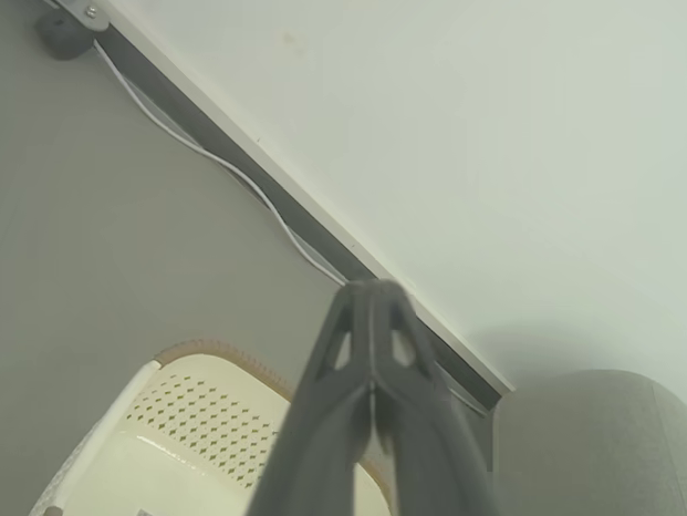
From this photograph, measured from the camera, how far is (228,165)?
2.722ft

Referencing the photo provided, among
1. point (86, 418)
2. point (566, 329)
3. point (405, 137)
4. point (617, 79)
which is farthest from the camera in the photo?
point (566, 329)

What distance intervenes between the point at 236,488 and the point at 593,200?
58.5 cm

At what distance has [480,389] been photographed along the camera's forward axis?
99.8 cm

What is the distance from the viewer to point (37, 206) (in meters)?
0.600

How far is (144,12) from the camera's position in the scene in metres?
0.728

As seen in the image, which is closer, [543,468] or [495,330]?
[543,468]

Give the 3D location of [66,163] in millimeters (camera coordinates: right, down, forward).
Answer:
(-324, -111, 649)

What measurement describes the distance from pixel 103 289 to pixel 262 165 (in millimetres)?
305

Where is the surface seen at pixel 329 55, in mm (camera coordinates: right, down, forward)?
(-17, -262, 698)

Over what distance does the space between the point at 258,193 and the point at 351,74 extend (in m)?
0.245

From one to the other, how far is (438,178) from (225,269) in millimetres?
326

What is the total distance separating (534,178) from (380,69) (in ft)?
0.849

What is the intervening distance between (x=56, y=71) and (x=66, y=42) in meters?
0.039

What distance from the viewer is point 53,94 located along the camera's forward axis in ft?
2.241

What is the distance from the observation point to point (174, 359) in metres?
0.436

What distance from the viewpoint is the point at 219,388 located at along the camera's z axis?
0.506m

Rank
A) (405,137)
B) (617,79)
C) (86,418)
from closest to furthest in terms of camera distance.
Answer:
1. (86,418)
2. (617,79)
3. (405,137)

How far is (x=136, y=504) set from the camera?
1.689ft

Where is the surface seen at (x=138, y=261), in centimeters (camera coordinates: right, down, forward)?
(-24.2, 0.6, 65.5)

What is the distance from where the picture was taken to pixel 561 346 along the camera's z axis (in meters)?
0.902

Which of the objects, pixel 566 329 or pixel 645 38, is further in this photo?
pixel 566 329

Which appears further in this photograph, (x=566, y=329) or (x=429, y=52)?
(x=566, y=329)
